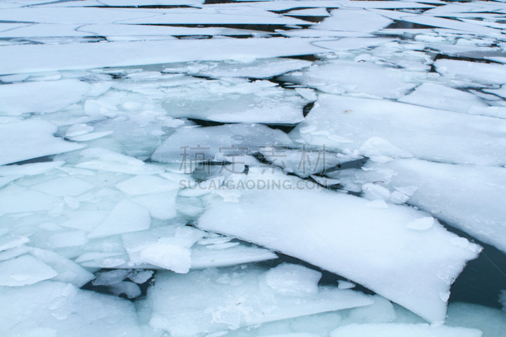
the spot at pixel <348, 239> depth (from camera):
2.9 m
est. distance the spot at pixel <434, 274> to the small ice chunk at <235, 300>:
1.1 m
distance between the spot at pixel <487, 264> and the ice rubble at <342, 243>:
0.8 m
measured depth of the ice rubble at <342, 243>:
2.9 m
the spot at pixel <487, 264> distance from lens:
2.8 m
